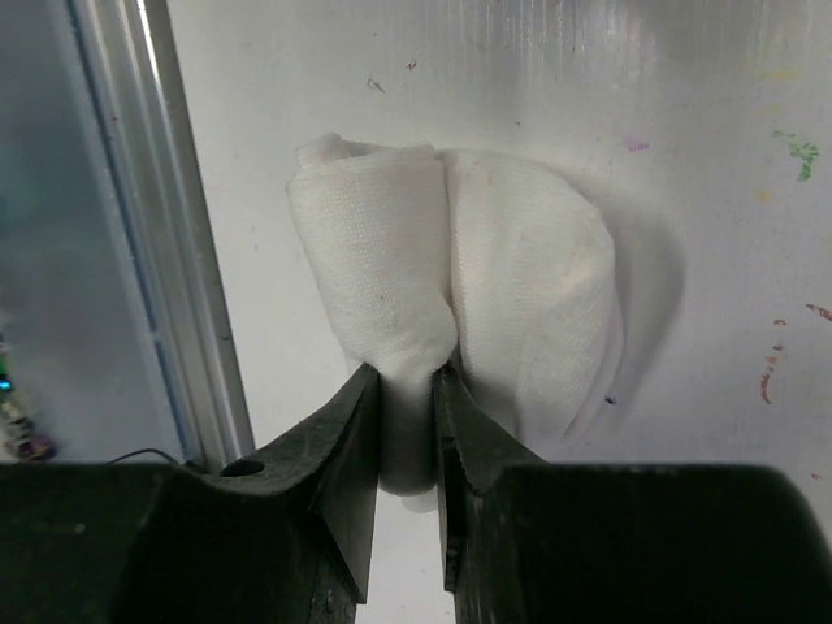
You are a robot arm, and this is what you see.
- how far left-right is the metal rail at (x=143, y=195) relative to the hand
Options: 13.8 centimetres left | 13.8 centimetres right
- 13.8 centimetres left
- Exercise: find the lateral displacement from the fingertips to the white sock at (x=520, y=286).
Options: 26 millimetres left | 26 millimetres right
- 26 millimetres right
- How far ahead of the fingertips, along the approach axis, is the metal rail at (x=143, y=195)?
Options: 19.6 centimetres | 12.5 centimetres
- 12.5 centimetres
